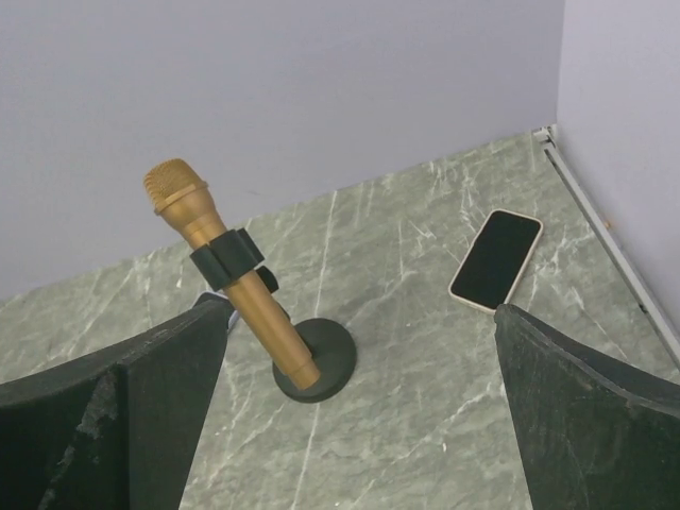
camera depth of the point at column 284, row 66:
23.2 inches
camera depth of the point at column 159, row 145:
26.1 inches
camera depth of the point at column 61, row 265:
32.4 inches
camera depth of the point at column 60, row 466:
3.0 inches
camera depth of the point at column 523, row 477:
17.7 inches
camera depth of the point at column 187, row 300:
28.5 inches
